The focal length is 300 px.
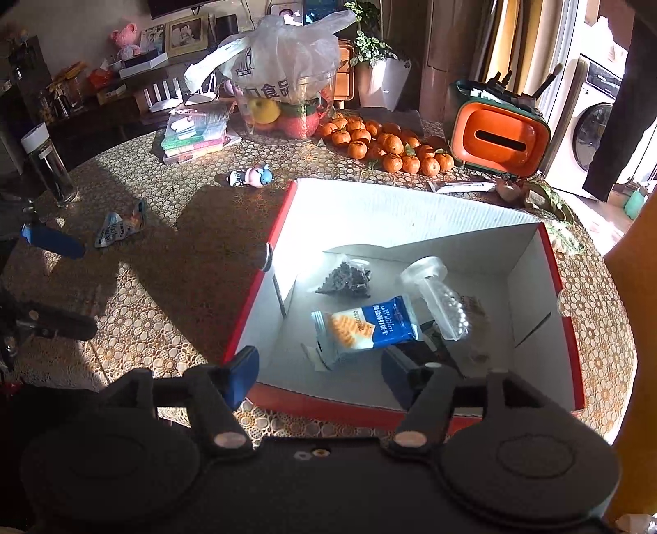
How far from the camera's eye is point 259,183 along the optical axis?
464 millimetres

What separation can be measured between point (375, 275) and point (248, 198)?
0.790ft

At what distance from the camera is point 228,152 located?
21.99 inches

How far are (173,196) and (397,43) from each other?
156.4 cm

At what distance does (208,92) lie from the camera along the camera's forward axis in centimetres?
162.7

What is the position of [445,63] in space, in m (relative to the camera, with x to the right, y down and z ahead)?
(0.636, -1.114, 1.190)

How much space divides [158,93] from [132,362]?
81.89 inches

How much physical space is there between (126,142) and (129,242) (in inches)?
17.97

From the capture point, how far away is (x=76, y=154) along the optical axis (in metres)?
1.70

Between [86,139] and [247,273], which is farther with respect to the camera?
[86,139]

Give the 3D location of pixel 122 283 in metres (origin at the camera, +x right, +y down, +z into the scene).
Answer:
(-0.286, 0.004, 0.373)

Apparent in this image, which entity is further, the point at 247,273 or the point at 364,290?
the point at 247,273

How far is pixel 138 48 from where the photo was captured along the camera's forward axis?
137.7cm

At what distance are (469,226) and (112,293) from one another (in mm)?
472

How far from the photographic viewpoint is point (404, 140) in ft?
1.70

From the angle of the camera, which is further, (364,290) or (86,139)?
(86,139)

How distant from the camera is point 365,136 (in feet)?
1.74

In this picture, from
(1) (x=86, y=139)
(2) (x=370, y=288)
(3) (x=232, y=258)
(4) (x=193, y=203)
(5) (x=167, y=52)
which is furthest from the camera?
(1) (x=86, y=139)

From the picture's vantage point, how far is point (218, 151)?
1.849 ft

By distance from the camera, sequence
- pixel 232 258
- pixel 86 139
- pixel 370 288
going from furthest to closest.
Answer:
pixel 86 139, pixel 232 258, pixel 370 288

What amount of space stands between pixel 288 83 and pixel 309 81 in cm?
3.9

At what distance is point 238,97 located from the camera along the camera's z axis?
0.51 meters

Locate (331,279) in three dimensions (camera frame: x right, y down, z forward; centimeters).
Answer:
(1.0, -0.1, 34.0)
